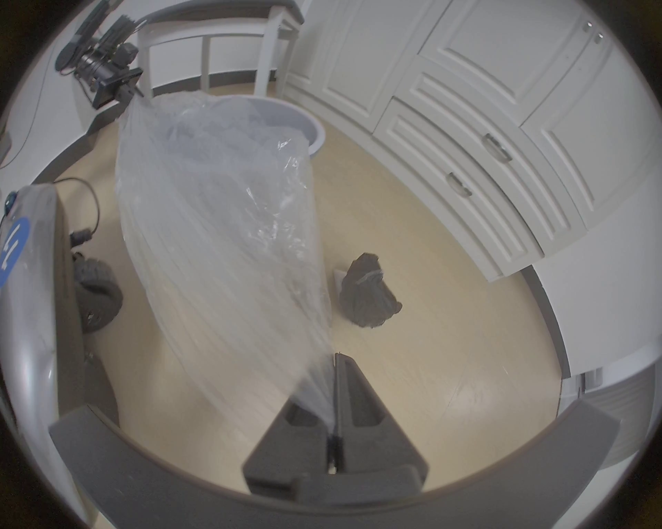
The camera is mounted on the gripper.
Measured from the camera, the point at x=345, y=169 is 23 in away.
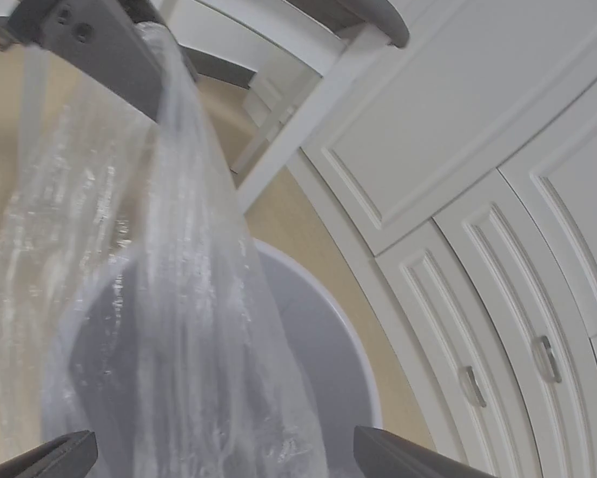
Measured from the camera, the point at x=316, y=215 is 35 in away.
